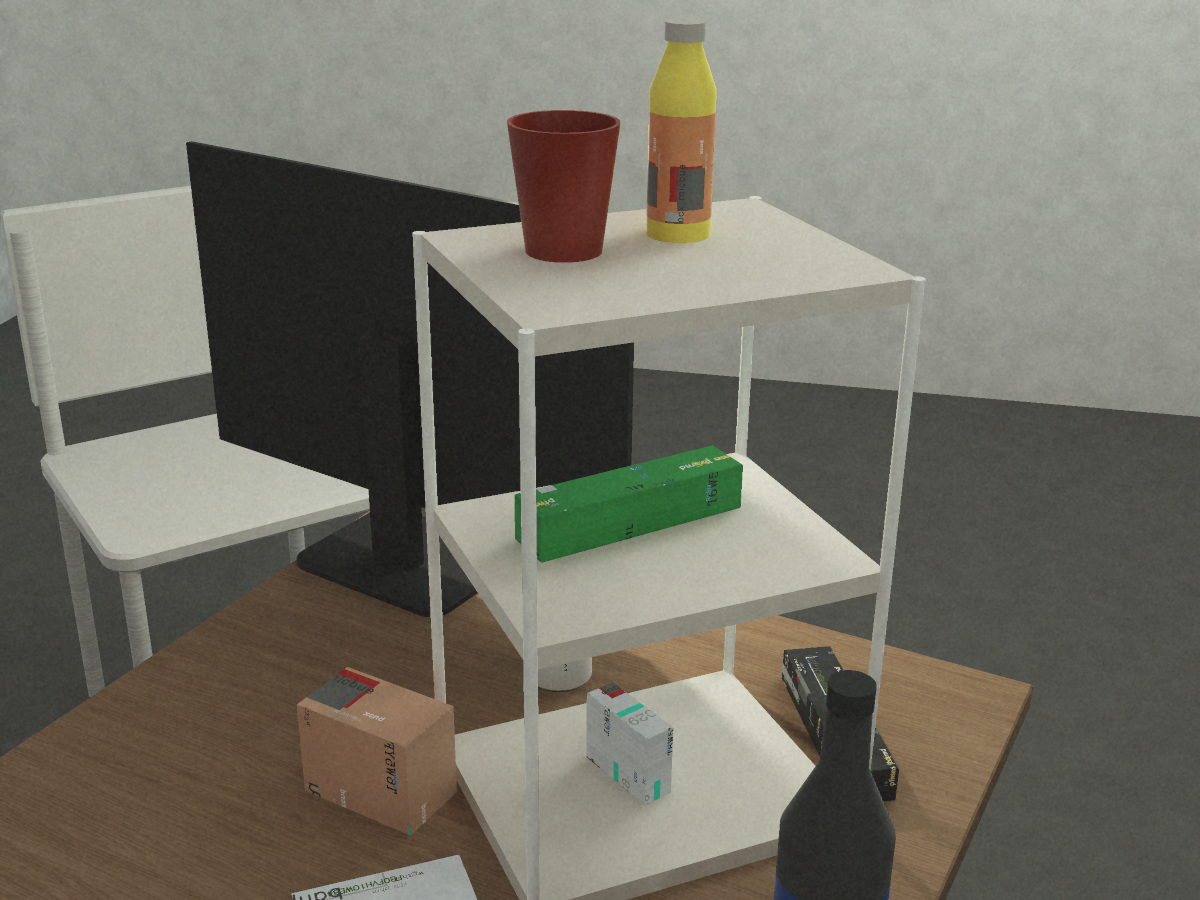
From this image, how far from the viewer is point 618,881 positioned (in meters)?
1.123

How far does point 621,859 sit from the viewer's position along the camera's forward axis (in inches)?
45.14

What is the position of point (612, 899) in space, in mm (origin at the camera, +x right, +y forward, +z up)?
(10, 1123, -359)

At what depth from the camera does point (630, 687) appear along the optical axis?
4.593ft

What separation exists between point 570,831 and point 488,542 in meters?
0.256

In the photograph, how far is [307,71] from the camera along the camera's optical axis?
12.090 ft

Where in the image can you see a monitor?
[354, 360]

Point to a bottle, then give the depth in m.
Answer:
[838, 809], 0.895 m

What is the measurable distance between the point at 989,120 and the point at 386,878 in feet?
9.044

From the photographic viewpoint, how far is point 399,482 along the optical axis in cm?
154.1

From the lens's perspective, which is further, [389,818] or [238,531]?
[238,531]

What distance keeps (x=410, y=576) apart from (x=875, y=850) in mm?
787

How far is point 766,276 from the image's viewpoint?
3.283 feet

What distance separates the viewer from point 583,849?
45.55 inches

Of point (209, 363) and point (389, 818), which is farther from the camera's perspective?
point (209, 363)

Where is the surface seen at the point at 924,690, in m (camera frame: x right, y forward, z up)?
(0.323, 1.400, -0.239)

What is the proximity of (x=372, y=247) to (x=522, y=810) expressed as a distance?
0.614 m

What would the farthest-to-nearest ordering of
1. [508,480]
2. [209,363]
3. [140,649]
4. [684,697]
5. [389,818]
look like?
[209,363] > [140,649] > [508,480] > [684,697] > [389,818]

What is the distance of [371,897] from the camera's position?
1109mm
